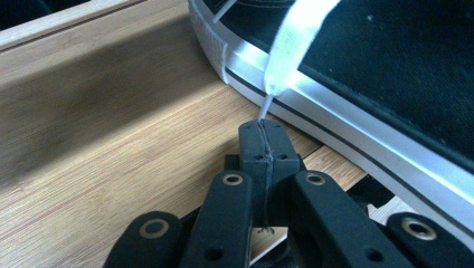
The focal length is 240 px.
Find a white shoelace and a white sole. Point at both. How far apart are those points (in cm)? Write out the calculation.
White shoelace: pixel (291, 46), depth ≈ 10.4 cm
White sole: pixel (348, 127), depth ≈ 10.1 cm
Gap in the image plane ≈ 4.2 cm
Depth gap = 10.4 - 10.1 = 0.3 cm
Straight-line distance = sqrt(gap in the image plane^2 + depth gap^2) = sqrt(4.2^2 + 0.3^2) = 4.2 cm
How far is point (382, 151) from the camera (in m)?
0.10
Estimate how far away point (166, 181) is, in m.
0.11
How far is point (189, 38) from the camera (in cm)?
16.8
